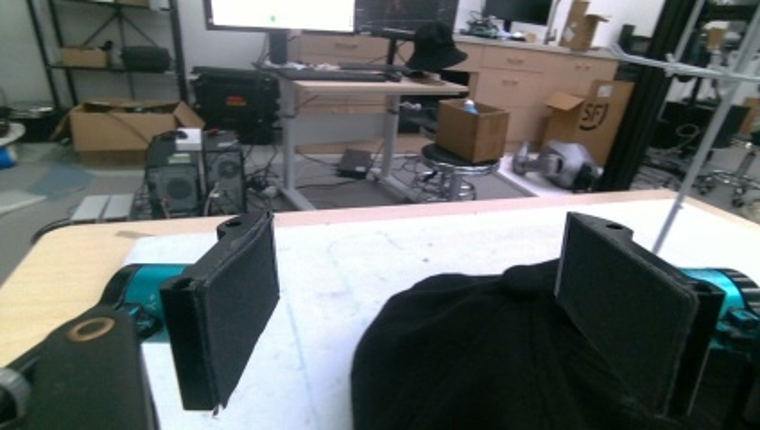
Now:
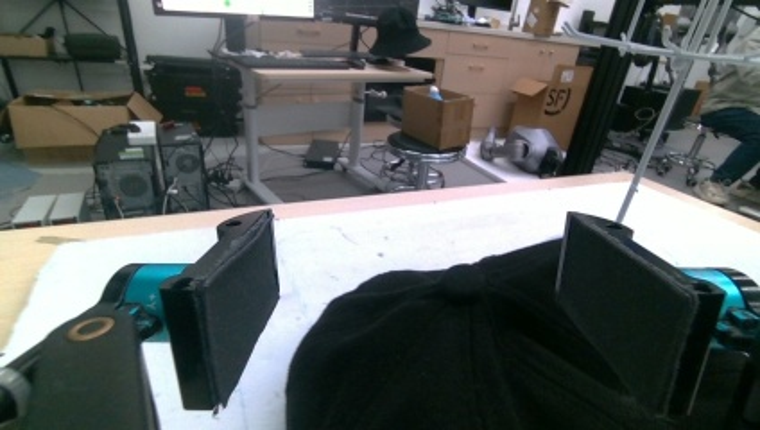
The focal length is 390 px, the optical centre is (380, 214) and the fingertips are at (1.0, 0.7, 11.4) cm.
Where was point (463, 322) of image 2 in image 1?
[523, 315]
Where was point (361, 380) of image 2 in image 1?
[430, 364]
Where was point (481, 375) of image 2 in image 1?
[542, 362]
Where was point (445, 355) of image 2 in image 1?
[509, 343]
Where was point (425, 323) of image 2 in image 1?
[489, 315]
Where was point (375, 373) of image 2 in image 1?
[443, 357]
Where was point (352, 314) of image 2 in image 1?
[415, 307]
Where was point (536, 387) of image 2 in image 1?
[592, 378]
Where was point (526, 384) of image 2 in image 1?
[582, 374]
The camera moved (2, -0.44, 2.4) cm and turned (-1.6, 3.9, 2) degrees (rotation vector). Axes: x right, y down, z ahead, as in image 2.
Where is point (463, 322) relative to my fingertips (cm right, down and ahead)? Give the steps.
In image 1: (523, 315)
Lens distortion: small
With the camera's turn undone = (523, 315) rotated by (1.6, -3.9, -2) degrees = (496, 297)
Parallax in x = 496 - 463 = 33 px
Pixels from centre = 496 - 380 = 116 px
Depth = (focal length · move right - pixels from centre · move ahead) / parallax = (390 · 2 - 116 · 2.4) / 33 = (780 - 278.4) / 33 = 501.6 / 33 = 15.2 cm
Right of the camera = (x - centre x) · depth / focal length = (463 - 380) · 15.2 / 390 = 3.2 cm
Down from the camera = (y - centre y) · depth / focal length = (322 - 214) · 15.2 / 390 = 4.2 cm
From the fingertips = (right, down, depth) - fingertips = (3.2, 4.2, 15.2) - (1.0, 0.7, 11.4) = (2.2, 3.5, 3.8) cm
Between the fingers? no
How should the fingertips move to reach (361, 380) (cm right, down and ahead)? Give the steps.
In image 1: (430, 364)
Lens distortion: small
With the camera's turn undone = (430, 364) rotated by (1.6, -3.9, -2) degrees = (408, 349)
Parallax in x = 408 - 361 = 47 px
Pixels from centre = 408 - 380 = 28 px
Depth = (focal length · move right - pixels from centre · move ahead) / parallax = (390 · 2 - 28 · 2.4) / 47 = (780 - 67.2) / 47 = 712.8 / 47 = 15.2 cm
Right of the camera = (x - centre x) · depth / focal length = (361 - 380) · 15.2 / 390 = -0.7 cm
Down from the camera = (y - centre y) · depth / focal length = (380 - 214) · 15.2 / 390 = 6.5 cm
From the fingertips = (right, down, depth) - fingertips = (-0.7, 6.5, 15.2) - (1.0, 0.7, 11.4) = (-1.7, 5.8, 3.8) cm
Between the fingers? no
